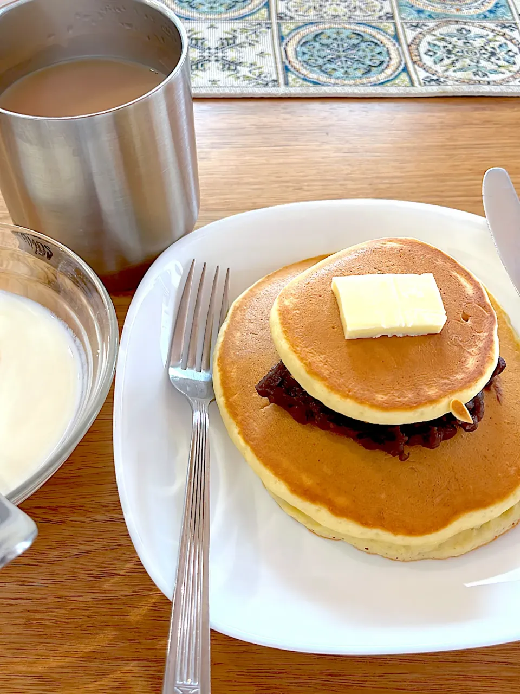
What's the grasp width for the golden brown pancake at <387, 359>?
3.4 in
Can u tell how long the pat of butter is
1.6 in
